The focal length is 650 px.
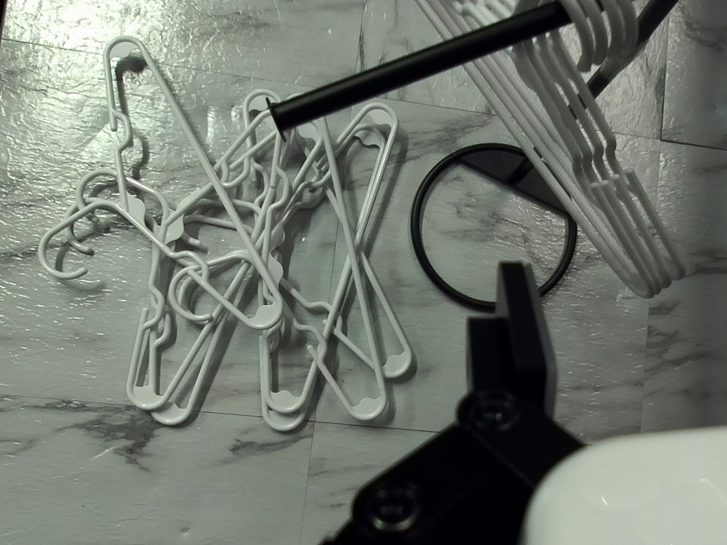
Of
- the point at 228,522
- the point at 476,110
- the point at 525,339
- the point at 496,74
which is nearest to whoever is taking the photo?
the point at 525,339

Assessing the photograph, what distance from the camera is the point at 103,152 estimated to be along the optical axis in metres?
0.612

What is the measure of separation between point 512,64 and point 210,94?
1.287 feet

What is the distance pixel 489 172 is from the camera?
0.621 m

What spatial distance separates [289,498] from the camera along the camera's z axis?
23.01 inches

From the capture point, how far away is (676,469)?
0.068 m

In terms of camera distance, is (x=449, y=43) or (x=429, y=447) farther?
(x=449, y=43)

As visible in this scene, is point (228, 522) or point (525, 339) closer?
point (525, 339)

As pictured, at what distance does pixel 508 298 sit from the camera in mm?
124

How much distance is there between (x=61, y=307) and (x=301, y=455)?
24.4 centimetres

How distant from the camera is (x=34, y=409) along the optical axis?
0.586 meters

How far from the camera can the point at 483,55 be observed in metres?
0.276

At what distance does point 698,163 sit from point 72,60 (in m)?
0.600

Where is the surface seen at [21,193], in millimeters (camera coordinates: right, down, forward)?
(-293, -68, 605)

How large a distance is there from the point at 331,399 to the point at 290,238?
0.152m

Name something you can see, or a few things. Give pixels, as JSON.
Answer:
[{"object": "hanging hangers", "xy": [633, 229]}]

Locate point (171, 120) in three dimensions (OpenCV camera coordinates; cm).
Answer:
(-17.1, -13.7, 61.8)

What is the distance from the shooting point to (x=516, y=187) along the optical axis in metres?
0.620
